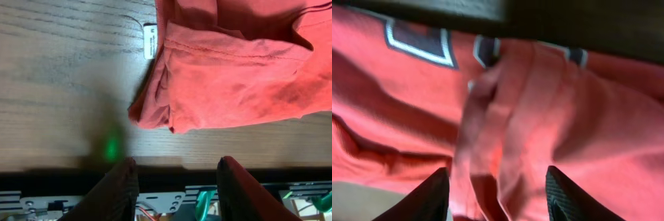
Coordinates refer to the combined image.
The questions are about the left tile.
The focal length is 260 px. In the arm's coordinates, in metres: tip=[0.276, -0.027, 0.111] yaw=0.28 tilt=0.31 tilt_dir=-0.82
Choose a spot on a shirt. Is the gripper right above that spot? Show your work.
Shirt: pixel (280, 54)
Spot straight below the gripper: (152, 12)
Error right in the image ≈ 0.085 m
Error up in the image ≈ -0.017 m
Image right, in the arm's axes = (cos(yaw), sin(yaw)) = (cos(0.28), sin(0.28)) = (0.961, 0.276)
Image up, in the arm's axes = (-sin(yaw), cos(yaw)) = (-0.276, 0.961)
Move = error right × image right + error up × image up = 0.085 × (0.961, 0.276) + (-0.017) × (-0.276, 0.961) = (0.086, 0.007) m
Target = tip + move = (0.276, -0.027) + (0.086, 0.007) = (0.362, -0.020) m
Length of the move = √(0.086² + 0.007²) = 0.086 m
Lined up (within 0.02 m)? 0.086 ≥ 0.02, so no
